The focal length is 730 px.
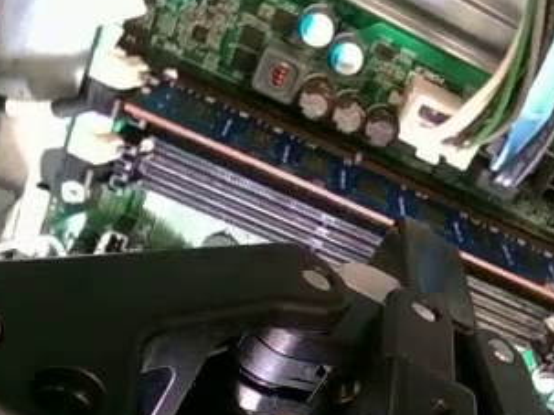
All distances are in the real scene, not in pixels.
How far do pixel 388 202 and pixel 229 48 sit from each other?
0.186 feet

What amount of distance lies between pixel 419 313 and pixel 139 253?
4.8 centimetres

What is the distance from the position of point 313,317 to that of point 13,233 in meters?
0.14

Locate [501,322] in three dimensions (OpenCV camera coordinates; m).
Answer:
(0.069, 0.035, 0.212)

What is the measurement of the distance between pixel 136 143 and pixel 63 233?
0.130 ft

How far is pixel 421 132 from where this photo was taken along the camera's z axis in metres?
0.17

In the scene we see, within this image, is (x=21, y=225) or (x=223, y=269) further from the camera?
(x=21, y=225)

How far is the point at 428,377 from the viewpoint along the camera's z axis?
0.09 meters

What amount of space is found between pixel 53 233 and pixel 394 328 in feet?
0.44

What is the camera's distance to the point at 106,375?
75 millimetres

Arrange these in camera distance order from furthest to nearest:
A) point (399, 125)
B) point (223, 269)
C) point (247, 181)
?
point (247, 181)
point (399, 125)
point (223, 269)

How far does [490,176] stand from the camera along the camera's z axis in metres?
0.18

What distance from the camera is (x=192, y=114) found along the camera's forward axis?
17.4cm

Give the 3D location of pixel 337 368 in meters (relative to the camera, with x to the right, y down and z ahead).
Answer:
(0.009, 0.025, 0.108)

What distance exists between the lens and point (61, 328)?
7.9 cm

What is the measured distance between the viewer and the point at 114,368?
77 mm

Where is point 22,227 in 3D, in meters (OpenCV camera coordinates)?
(-0.072, 0.007, 0.222)

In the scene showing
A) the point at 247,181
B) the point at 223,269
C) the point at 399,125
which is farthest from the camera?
the point at 247,181

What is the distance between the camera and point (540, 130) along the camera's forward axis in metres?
0.17

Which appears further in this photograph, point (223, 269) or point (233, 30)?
point (233, 30)

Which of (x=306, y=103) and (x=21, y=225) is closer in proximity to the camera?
(x=306, y=103)

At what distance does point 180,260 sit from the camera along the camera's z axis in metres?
0.10
